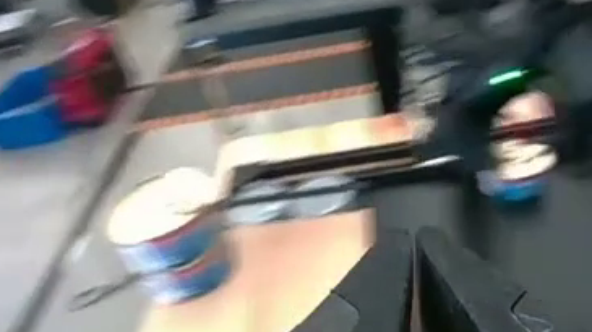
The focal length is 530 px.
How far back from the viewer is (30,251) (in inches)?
90.34

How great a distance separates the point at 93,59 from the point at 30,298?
1.390m

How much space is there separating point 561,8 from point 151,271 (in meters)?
0.390

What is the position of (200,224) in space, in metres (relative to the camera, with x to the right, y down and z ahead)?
(-0.077, 0.048, 0.449)

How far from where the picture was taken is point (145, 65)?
11.443 ft

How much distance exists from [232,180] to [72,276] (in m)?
1.529

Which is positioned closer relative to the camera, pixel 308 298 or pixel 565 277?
pixel 308 298

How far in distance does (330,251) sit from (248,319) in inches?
3.70

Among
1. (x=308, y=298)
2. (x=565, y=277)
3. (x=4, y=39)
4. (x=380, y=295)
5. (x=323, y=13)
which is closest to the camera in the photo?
(x=380, y=295)

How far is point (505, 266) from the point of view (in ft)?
1.965

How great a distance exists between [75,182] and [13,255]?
441 millimetres

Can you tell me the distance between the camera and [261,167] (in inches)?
33.37

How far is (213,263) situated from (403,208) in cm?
32.9

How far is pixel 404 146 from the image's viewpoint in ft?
2.629

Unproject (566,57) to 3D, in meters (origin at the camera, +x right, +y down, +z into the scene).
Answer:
(0.202, -0.081, 0.368)

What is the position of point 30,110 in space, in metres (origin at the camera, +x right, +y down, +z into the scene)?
(-1.369, -0.289, 2.915)

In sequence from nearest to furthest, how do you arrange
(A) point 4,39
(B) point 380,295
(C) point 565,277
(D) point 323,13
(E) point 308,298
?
(B) point 380,295
(E) point 308,298
(C) point 565,277
(D) point 323,13
(A) point 4,39

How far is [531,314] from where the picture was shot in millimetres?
64

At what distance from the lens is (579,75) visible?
0.356 meters

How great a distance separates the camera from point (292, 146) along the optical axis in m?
0.882

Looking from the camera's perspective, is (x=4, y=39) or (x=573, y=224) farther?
(x=4, y=39)

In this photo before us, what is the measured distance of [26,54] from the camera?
4032 millimetres

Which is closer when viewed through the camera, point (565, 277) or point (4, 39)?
point (565, 277)
